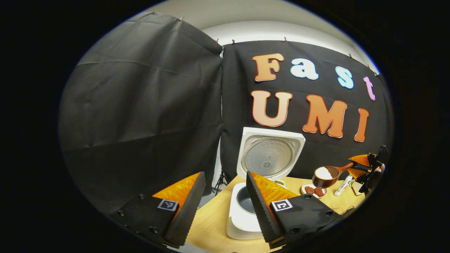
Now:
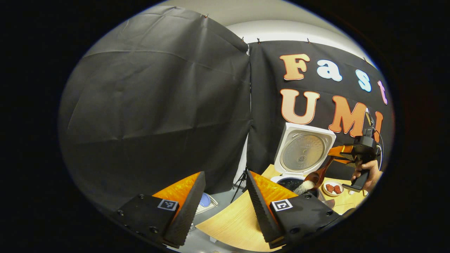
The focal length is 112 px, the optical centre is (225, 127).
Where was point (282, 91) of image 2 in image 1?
[252, 93]
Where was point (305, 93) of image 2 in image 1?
[276, 94]
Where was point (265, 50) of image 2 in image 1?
[239, 52]
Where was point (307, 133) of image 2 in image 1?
[268, 137]
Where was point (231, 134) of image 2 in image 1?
[201, 139]
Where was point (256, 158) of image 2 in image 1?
[230, 162]
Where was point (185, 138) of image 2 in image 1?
[149, 145]
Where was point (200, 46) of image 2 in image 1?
[166, 51]
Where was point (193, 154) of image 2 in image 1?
[160, 161]
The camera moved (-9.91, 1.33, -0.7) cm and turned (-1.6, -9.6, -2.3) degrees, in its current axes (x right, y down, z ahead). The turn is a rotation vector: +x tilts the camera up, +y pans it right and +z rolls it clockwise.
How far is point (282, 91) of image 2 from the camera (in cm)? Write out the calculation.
Same point in image 1: (252, 93)
Lens distortion: too large to triangulate
Estimated depth ~ 86.7 cm
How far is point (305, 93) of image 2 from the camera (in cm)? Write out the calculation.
Same point in image 1: (276, 94)
Lens distortion: too large to triangulate
Estimated depth ~ 70.7 cm
